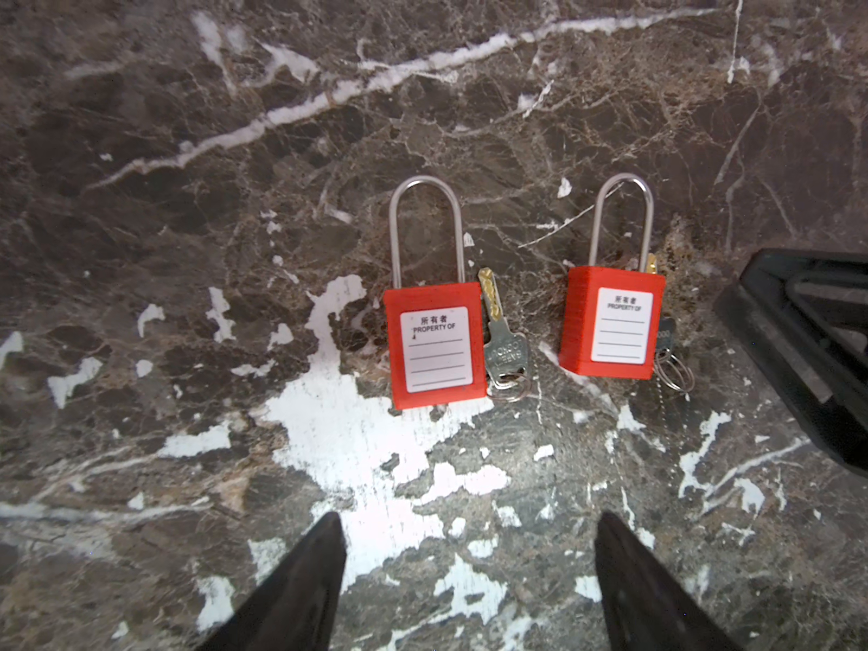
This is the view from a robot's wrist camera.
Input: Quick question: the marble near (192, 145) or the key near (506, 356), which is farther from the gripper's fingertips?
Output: marble
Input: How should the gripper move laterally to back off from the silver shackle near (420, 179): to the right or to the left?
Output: right
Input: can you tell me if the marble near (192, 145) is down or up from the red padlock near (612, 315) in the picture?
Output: up
